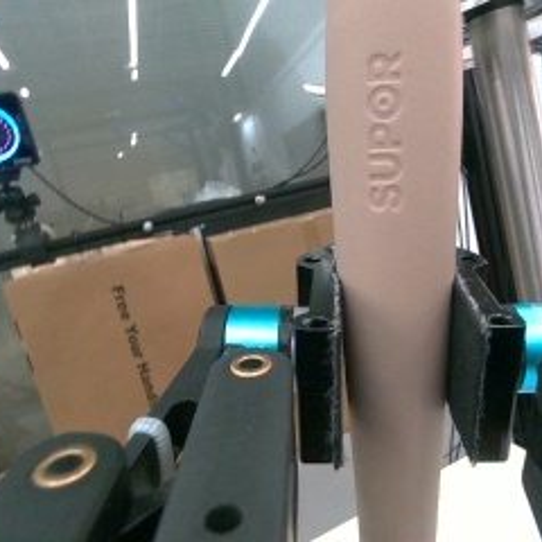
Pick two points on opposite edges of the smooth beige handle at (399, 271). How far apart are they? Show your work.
Physical size ≈ 2.1 cm
Edges: (339, 271), (452, 271)
Size in pixels = 452 - 339 = 113 px
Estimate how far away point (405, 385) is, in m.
0.094
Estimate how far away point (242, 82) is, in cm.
269.4
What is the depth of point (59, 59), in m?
2.332
